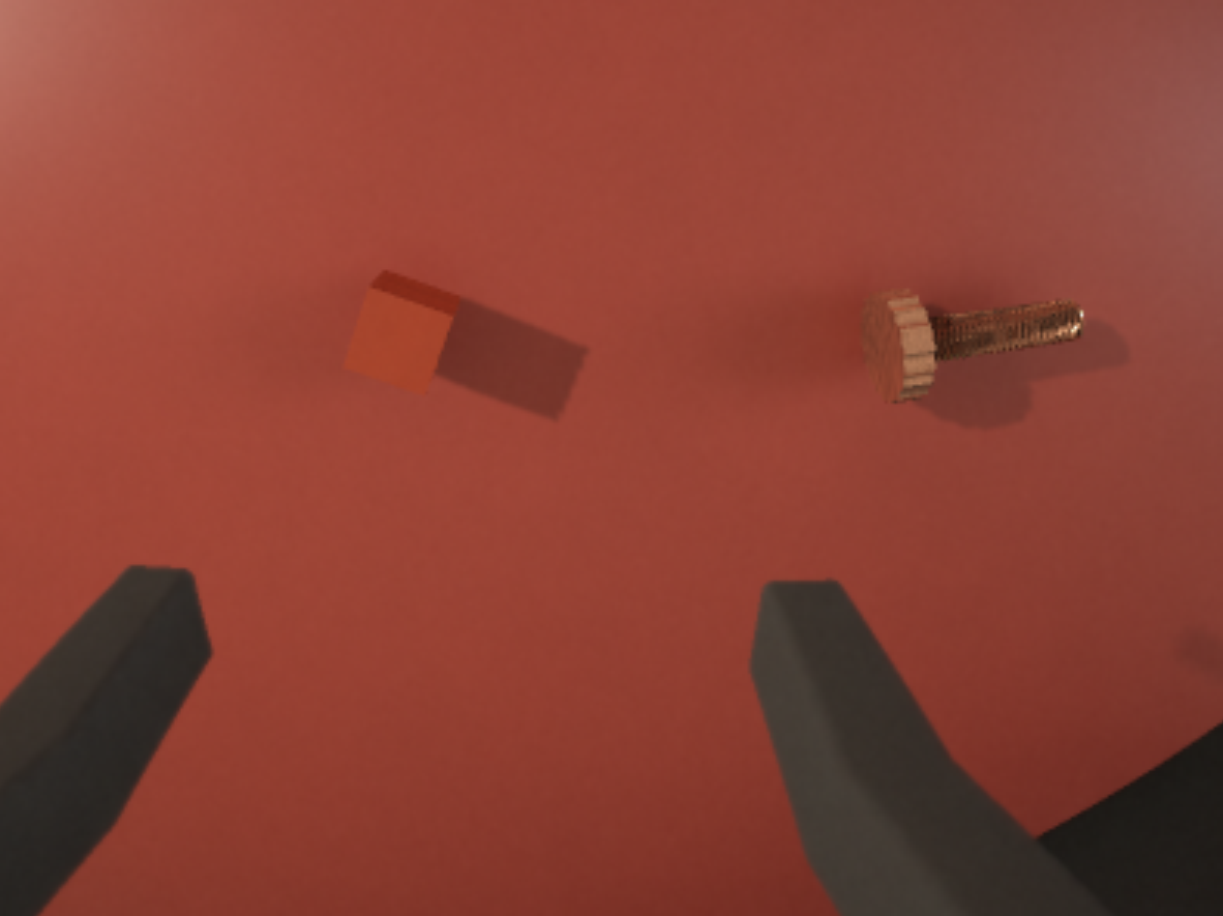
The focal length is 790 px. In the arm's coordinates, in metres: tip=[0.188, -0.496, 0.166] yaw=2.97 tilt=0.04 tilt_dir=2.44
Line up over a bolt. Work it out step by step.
Bolt: pixel (911, 346)
Where the gripper would land: (511, 284)
Gap right in the image ≈ 0.126 m
Gap up in the image ≈ -0.009 m
Image right, in the arm's axes = (cos(yaw), sin(yaw)) = (cos(2.97), sin(2.97)) = (-0.985, 0.171)
Image up, in the arm's axes = (-sin(yaw), cos(yaw)) = (-0.171, -0.985)
Move = gap right · image right + gap up · image up = 0.126 · (-0.985, 0.171) + (-0.009) · (-0.171, -0.985) = (-0.123, 0.030) m
Target = tip + move = (0.188, -0.496) + (-0.123, 0.030) = (0.065, -0.466) m
Length of the move = √((-0.123)² + 0.030²) = 0.127 m
Lined up to begin with (within 0.02 m)? 0.127 ≥ 0.02, so no
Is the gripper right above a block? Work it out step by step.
Block: pixel (401, 330)
Where the gripper would land: (511, 284)
Gap right in the image ≈ -0.032 m
Gap up in the image ≈ -0.009 m
Image right, in the arm's axes = (cos(yaw), sin(yaw)) = (cos(2.97), sin(2.97)) = (-0.985, 0.171)
Image up, in the arm's axes = (-sin(yaw), cos(yaw)) = (-0.171, -0.985)
Move = gap right · image right + gap up · image up = -0.032 · (-0.985, 0.171) + (-0.009) · (-0.171, -0.985) = (0.033, 0.003) m
Target = tip + move = (0.188, -0.496) + (0.033, 0.003) = (0.221, -0.493) m
Length of the move = √(0.033² + 0.003²) = 0.033 m
Lined up (within 0.02 m)? 0.033 ≥ 0.02, so no
